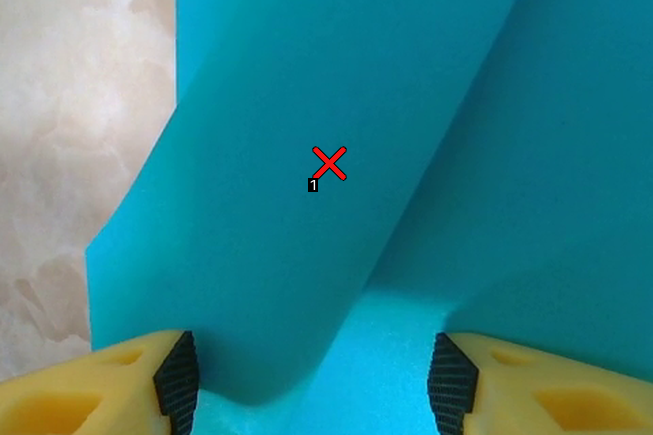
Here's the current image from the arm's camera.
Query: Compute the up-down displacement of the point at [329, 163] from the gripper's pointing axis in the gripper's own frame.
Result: To line the gripper up with the point at [329, 163] in its own frame, it must move 0.034 meters up.
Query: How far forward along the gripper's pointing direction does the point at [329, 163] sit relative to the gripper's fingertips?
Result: The approach depth from the fingertips to the point at [329, 163] is about 0.006 meters.
